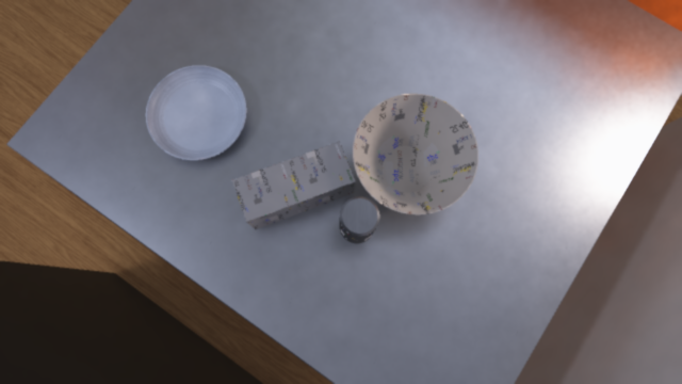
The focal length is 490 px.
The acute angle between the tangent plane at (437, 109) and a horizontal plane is 64°.
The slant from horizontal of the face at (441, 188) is 61°.
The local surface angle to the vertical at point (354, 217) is 90°.
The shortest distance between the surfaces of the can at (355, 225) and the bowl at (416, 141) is 0.6 cm.
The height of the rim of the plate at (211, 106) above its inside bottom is 2.4 cm.
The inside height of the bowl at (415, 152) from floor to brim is 11.1 cm.
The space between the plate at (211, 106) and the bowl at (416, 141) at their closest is 23.1 cm.
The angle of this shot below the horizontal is 78°.
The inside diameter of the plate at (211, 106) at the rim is 18.7 cm.
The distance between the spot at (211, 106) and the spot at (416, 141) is 40.7 cm.
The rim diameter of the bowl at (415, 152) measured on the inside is 21.1 cm.
